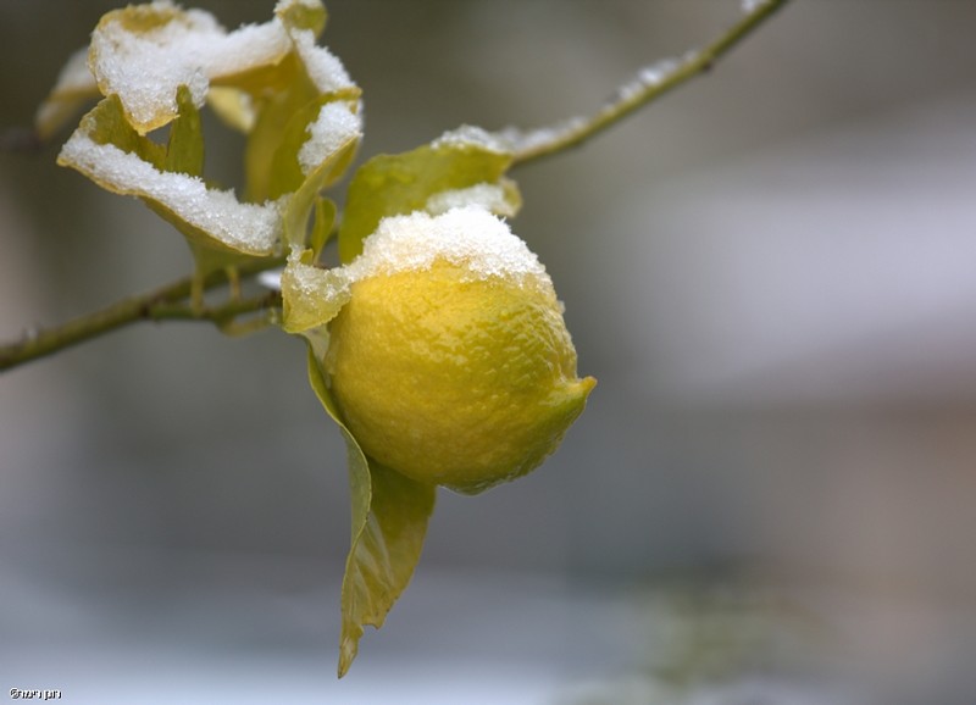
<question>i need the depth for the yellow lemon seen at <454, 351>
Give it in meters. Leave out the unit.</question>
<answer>0.342</answer>
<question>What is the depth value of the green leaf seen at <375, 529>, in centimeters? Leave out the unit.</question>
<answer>36.5</answer>
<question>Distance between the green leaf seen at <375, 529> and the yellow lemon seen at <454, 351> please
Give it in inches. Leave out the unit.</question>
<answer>2.1</answer>
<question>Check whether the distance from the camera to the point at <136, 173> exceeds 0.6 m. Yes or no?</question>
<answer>No</answer>
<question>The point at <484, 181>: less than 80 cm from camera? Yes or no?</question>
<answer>Yes</answer>
